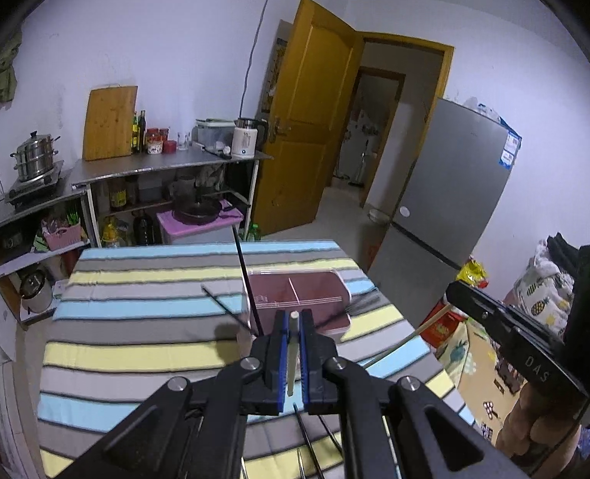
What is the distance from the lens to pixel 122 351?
27.4 centimetres

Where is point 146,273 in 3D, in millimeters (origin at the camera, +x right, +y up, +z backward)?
(-323, -70, -438)

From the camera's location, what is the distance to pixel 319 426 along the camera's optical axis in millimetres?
264

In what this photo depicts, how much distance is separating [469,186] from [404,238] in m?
0.47

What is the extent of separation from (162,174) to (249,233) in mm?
745

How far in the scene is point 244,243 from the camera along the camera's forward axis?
2.068 ft

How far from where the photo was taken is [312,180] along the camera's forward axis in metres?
2.08

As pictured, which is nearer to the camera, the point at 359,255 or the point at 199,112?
the point at 199,112

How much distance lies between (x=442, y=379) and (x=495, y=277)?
147.6 centimetres

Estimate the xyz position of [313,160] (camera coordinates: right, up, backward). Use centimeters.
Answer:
(15.4, 67.3, -194.4)

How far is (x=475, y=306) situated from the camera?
0.12 m

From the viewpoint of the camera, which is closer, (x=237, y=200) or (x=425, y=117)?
(x=237, y=200)

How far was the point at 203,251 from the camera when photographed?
1.852ft

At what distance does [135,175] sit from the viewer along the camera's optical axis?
1169 mm

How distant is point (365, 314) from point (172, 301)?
0.40 metres

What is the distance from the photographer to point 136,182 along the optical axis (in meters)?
1.19

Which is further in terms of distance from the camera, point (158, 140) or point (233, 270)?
point (158, 140)

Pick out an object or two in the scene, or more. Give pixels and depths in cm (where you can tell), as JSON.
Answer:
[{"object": "pale chopstick", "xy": [293, 360]}, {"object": "pink divided utensil box", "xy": [299, 294]}, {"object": "striped cloth", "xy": [140, 356], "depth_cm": 28.1}]
